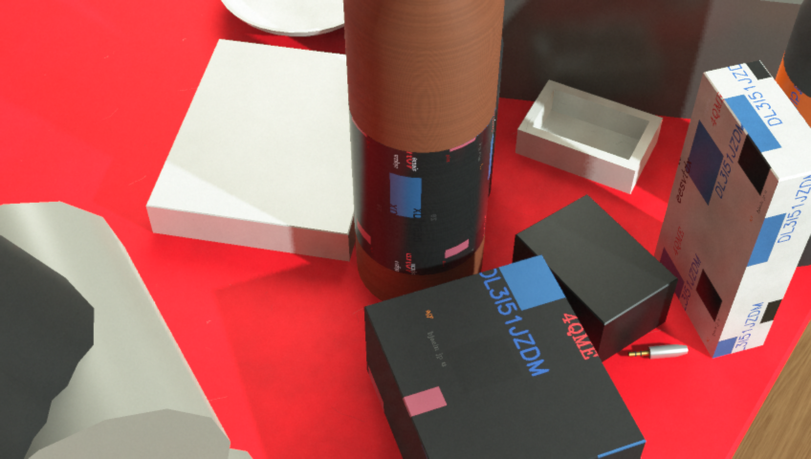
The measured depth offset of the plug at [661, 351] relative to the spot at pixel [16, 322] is forty-four centimetres.
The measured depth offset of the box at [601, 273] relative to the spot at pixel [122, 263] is thirty-five centimetres.
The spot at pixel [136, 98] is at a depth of ninety centimetres.
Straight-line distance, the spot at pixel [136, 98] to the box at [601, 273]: forty centimetres.
